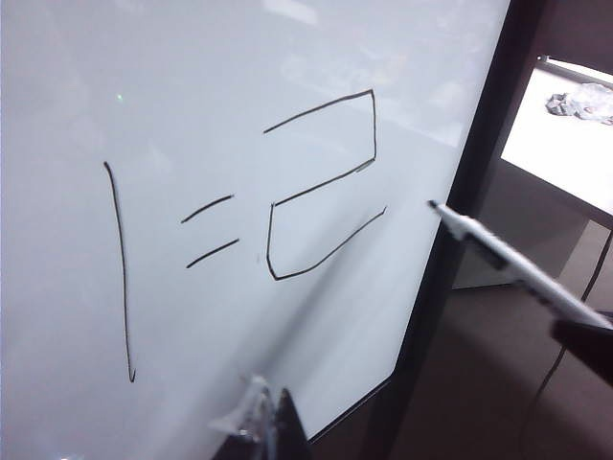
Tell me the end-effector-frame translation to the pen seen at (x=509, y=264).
Right: 0.119 metres, down: 0.058 metres and forward: 0.146 metres
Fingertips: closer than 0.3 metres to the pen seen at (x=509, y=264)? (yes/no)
Yes
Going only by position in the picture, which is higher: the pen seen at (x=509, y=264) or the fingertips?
The pen seen at (x=509, y=264)
